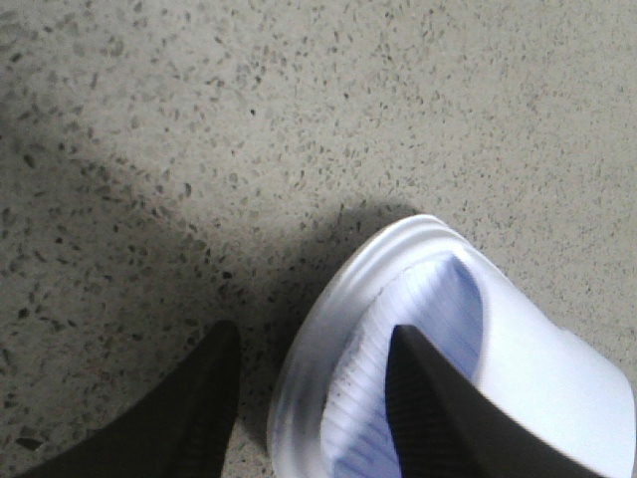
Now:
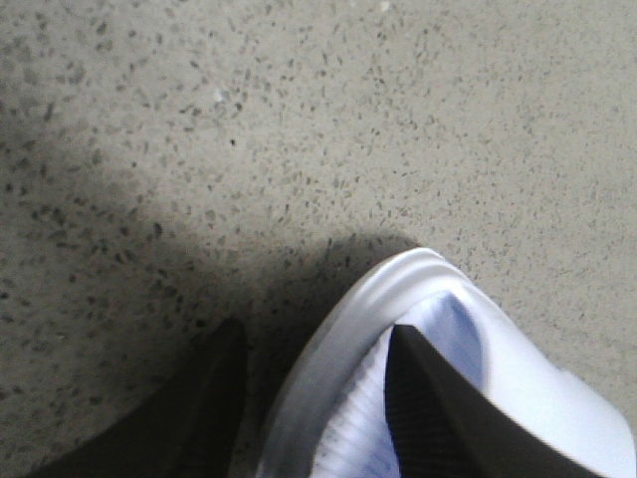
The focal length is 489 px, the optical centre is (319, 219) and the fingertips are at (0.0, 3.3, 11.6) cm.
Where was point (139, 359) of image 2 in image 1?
[174, 303]
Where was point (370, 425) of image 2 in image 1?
[374, 386]
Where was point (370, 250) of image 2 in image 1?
[379, 216]
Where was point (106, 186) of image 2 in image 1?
[143, 148]
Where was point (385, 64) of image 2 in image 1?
[393, 42]
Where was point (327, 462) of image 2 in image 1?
[336, 418]
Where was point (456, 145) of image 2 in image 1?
[461, 120]
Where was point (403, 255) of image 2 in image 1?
[407, 219]
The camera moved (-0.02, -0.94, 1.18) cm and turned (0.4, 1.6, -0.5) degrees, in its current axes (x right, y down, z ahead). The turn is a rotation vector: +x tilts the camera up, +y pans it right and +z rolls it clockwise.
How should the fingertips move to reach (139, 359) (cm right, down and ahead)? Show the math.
Same point in image 1: (174, 303)
Lens distortion: small
Without the rotation = (174, 303) rotated by (-0.4, -1.6, 0.5) degrees = (158, 306)
Shift in y = 306 - 359 = -53 px
Pixels from centre = 306 - 219 = 87 px
Depth = (focal length * move down - pixels from centre * move ahead) / shift = (489 * (-0.94) - 87 * 1.18) / (-53) = (-459.66 - 102.66) / (-53) = -562.32 / (-53) = 10.6 cm
Right of the camera = (x - centre x) * depth / focal length = (139 - 319) * 10.6 / 489 = -3.9 cm
Down from the camera = (y - centre y) * depth / focal length = (359 - 219) * 10.6 / 489 = 3.0 cm
From the fingertips = (right, down, depth) - fingertips = (-3.9, 3.0, 10.6) - (0.0, 3.3, 11.6) = (-3.9, -0.3, -1.0) cm
Would the fingertips close on that exact spot? maybe
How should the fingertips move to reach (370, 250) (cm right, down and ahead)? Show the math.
Same point in image 1: (379, 216)
Lens distortion: small
Without the rotation = (379, 216) rotated by (-0.4, -1.6, 0.5) degrees = (365, 220)
Shift in y = 220 - 250 = -30 px
Pixels from centre = 220 - 219 = 1 px
Depth = (focal length * move down - pixels from centre * move ahead) / shift = (489 * (-0.94) - 1 * 1.18) / (-30) = (-459.66 - 1.18) / (-30) = -460.84 / (-30) = 15.4 cm
Right of the camera = (x - centre x) * depth / focal length = (370 - 319) * 15.4 / 489 = 1.6 cm
Down from the camera = (y - centre y) * depth / focal length = (250 - 219) * 15.4 / 489 = 1.0 cm
From the fingertips = (right, down, depth) - fingertips = (1.6, 1.0, 15.4) - (0.0, 3.3, 11.6) = (1.6, -2.3, 3.8) cm
Would the fingertips close on that exact spot? no
